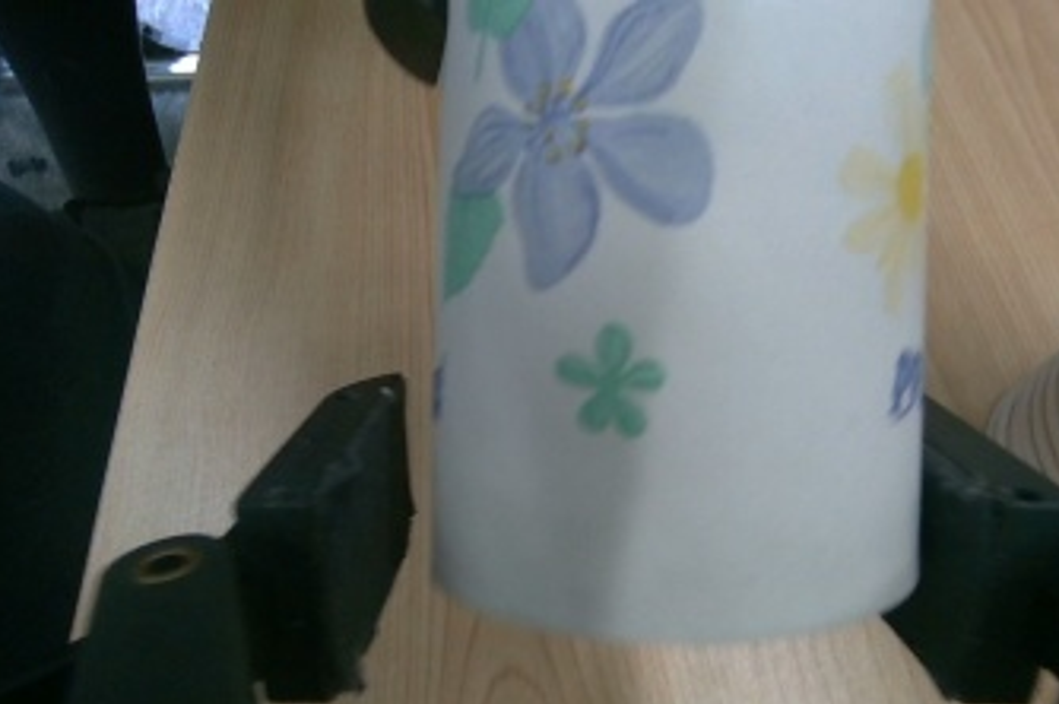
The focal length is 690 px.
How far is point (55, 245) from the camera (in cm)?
27.9
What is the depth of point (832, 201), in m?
0.064
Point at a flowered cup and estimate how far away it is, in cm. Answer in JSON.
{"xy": [686, 134], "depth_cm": 6.3}
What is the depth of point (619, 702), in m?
0.155
